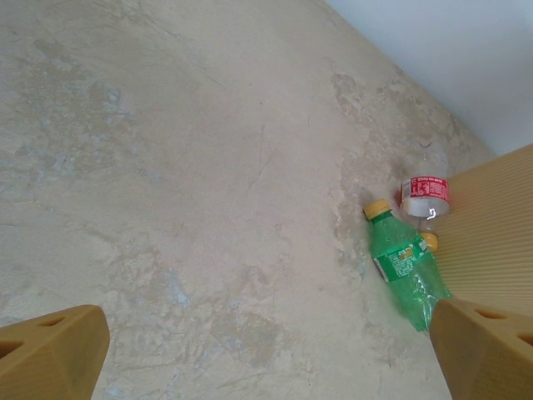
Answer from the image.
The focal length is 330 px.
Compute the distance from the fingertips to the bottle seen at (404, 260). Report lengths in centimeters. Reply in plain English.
Distance from the fingertips to the bottle seen at (404, 260): 32.1 centimetres.
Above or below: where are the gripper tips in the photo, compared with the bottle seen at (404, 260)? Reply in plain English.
The gripper tips appear below the bottle seen at (404, 260) in the photo.
